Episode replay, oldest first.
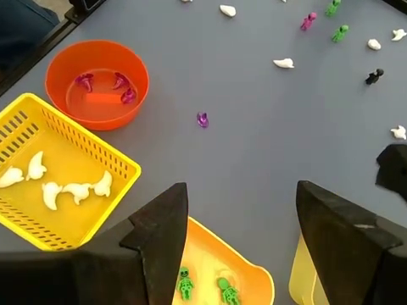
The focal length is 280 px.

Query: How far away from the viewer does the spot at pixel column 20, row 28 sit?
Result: 562 mm
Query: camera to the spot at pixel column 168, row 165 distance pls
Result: 363 mm
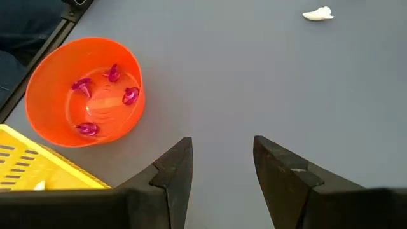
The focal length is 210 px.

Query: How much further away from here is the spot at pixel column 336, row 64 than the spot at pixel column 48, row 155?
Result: 77 mm
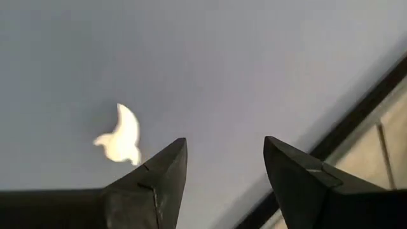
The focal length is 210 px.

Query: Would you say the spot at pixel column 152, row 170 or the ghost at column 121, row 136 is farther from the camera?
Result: the ghost at column 121, row 136
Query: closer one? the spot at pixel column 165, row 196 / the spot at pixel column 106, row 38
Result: the spot at pixel column 165, row 196
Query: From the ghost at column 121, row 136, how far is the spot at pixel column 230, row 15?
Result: 101 mm
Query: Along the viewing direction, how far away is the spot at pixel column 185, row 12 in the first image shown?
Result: 460 mm
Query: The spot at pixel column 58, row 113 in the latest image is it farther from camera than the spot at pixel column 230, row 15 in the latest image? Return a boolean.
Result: false
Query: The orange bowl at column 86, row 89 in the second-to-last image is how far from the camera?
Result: 245 mm
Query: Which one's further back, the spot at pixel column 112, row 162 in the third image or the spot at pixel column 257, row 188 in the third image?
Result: the spot at pixel column 257, row 188 in the third image
